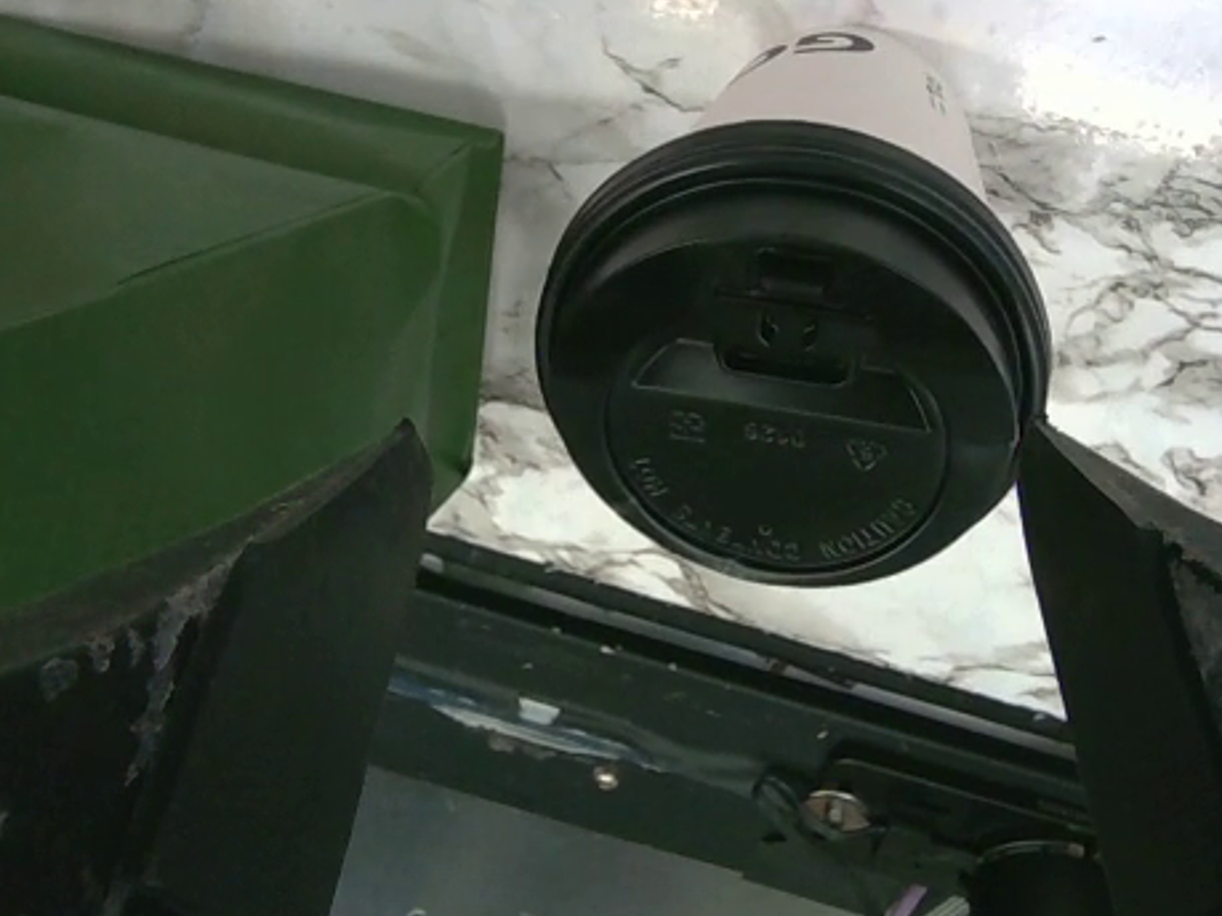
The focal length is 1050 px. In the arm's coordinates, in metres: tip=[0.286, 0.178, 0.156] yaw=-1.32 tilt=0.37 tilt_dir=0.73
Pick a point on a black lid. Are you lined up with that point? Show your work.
Black lid: at (794, 323)
Where the gripper would land: (751, 360)
Gap right in the picture ≈ 0.008 m
Gap up in the picture ≈ 0.009 m
Picture right, in the arm's axes = (cos(yaw), sin(yaw)) = (cos(-1.32), sin(-1.32)) = (0.248, -0.969)
Picture up, in the arm's axes = (-sin(yaw), cos(yaw)) = (0.969, 0.248)
Move = gap right · picture right + gap up · picture up = 0.008 · (0.248, -0.969) + 0.009 · (0.969, 0.248) = (0.011, -0.006) m
New position = tip + move = (0.286, 0.178) + (0.011, -0.006) = (0.297, 0.172) m
Distance to move = √(0.011² + (-0.006)²) = 0.013 m
Lined up (within 0.02 m)? 0.013 < 0.02, so yes
